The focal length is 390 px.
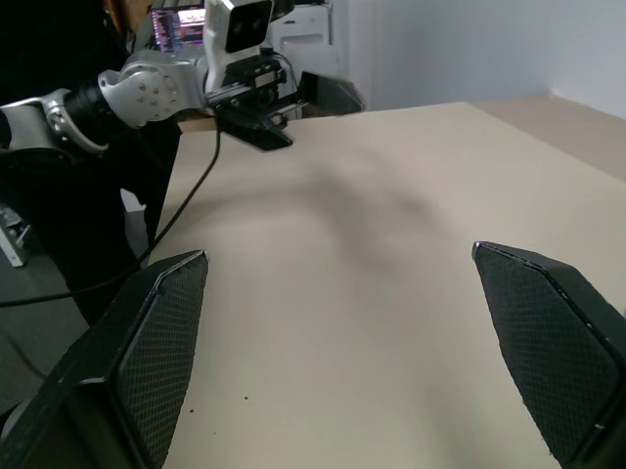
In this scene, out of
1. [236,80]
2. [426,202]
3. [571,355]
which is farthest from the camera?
[426,202]

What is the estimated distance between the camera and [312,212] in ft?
1.508

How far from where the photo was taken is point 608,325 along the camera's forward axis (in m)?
0.062

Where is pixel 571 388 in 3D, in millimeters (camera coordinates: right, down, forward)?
(46, 27, 66)

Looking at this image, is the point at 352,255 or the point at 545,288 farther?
the point at 352,255

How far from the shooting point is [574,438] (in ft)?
0.215

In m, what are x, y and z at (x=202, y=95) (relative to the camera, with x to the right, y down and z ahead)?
(-0.100, -0.133, 0.368)

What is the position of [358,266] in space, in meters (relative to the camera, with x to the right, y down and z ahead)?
(0.049, 0.031, 0.371)

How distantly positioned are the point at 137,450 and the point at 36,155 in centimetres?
42.1

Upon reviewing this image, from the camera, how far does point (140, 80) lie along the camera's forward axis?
36.2 cm

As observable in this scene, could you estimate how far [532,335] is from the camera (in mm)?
77

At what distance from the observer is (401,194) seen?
0.483 m

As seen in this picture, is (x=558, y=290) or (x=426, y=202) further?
(x=426, y=202)

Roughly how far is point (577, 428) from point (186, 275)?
0.257ft

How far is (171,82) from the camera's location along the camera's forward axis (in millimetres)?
368

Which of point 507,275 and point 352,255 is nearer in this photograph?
point 507,275

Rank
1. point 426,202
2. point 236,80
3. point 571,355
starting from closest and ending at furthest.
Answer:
point 571,355
point 236,80
point 426,202

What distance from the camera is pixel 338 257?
1.262 ft

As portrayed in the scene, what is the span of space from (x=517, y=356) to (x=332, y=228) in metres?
0.350

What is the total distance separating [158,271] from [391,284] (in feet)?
0.947

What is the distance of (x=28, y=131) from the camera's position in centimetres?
37.3

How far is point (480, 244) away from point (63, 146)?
0.423 m

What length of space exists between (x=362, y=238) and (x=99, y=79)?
305mm
